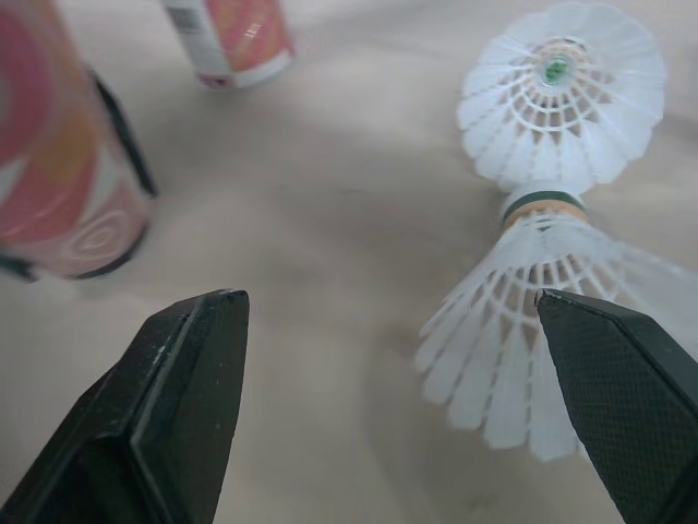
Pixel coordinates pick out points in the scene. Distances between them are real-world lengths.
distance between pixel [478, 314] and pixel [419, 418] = 38 mm.
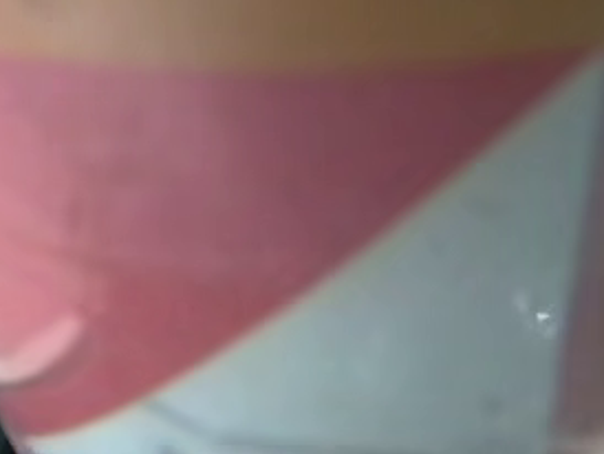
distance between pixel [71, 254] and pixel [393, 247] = 22 mm.
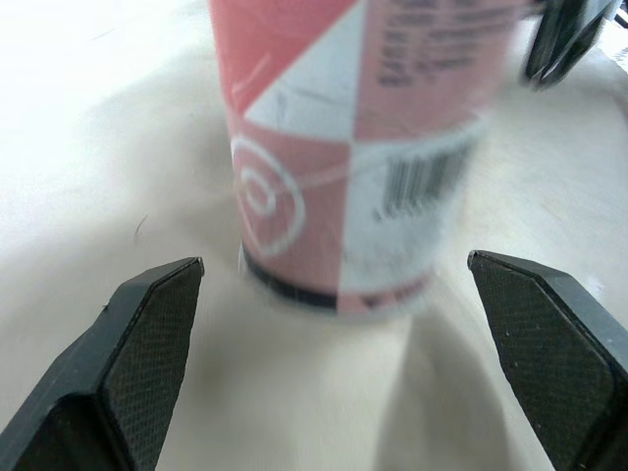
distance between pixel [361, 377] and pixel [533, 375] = 37 mm.
